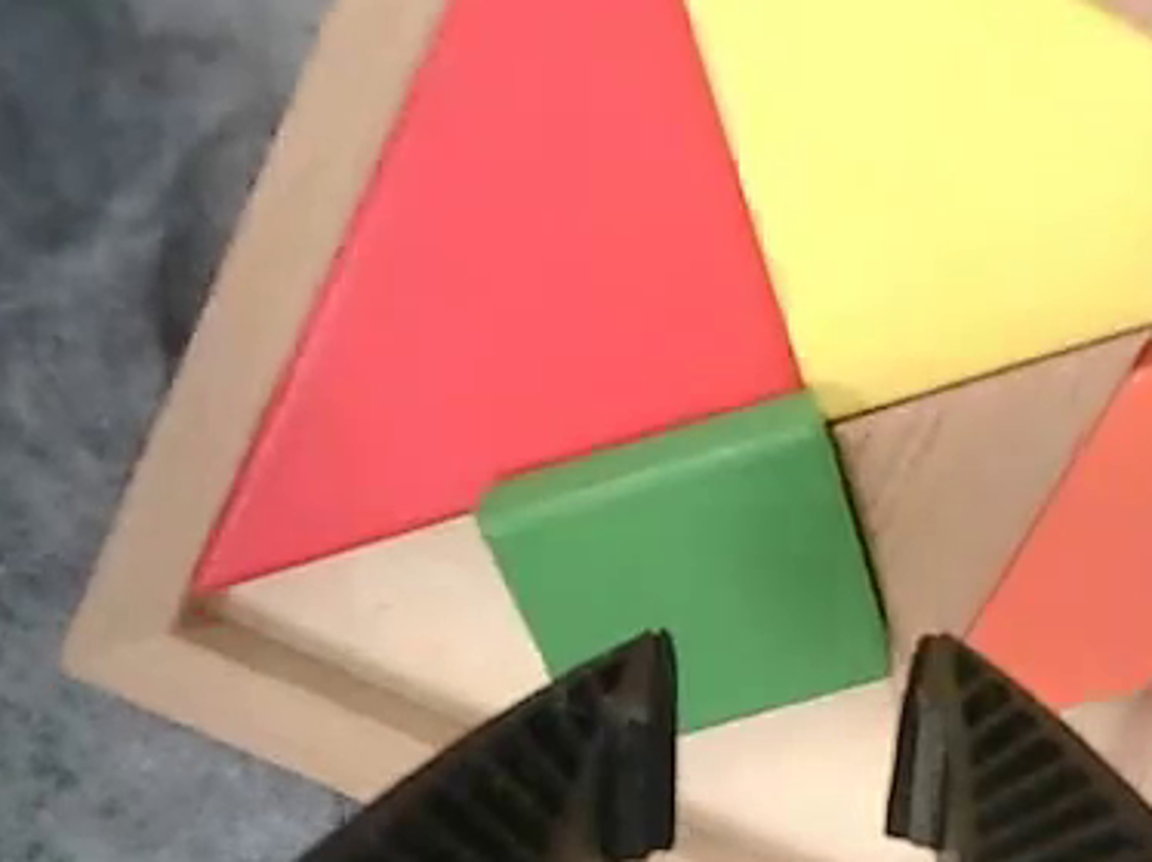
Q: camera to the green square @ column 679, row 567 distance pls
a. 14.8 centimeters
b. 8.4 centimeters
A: a.
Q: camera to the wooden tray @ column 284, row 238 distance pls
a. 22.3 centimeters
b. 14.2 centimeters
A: b.
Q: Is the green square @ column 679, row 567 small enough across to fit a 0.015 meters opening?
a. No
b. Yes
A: a.
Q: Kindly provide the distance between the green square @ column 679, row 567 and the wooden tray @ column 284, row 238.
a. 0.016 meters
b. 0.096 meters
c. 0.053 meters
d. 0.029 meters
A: c.
